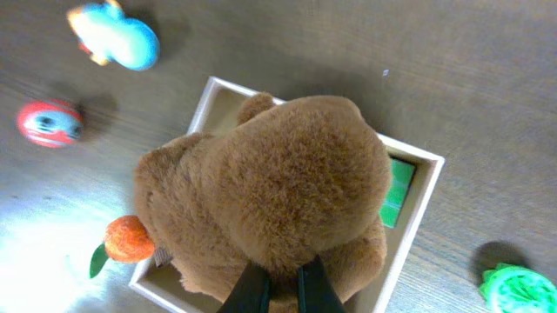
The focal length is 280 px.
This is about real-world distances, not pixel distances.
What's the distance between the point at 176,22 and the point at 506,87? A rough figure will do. approx 39 cm
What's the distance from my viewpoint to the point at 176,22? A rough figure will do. The point at 176,22 sits about 37 cm away.
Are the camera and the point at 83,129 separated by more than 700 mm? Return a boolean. False
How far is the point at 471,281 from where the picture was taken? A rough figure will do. Approximately 27 cm.
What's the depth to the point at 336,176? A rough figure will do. Depth: 8 cm.
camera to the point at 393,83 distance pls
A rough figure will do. It's 31 cm away.
